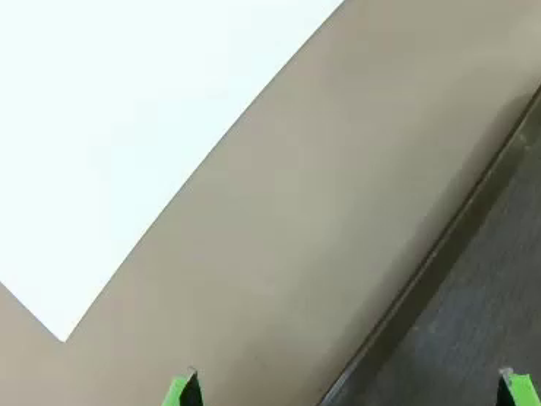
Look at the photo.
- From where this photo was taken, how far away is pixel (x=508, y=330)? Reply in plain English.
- The range from the camera to pixel (x=508, y=330) is 24.0 cm.
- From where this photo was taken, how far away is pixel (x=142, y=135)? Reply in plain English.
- The range from the camera to pixel (x=142, y=135) is 26.9 cm.
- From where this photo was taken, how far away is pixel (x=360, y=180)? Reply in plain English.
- The range from the camera to pixel (x=360, y=180) is 26.3 cm.
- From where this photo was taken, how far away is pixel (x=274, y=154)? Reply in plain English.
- The range from the camera to pixel (x=274, y=154) is 26.6 cm.
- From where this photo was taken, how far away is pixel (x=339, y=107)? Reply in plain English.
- The range from the camera to pixel (x=339, y=107) is 27.2 cm.
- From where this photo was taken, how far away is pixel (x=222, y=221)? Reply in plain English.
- The range from the camera to pixel (x=222, y=221) is 25.9 cm.
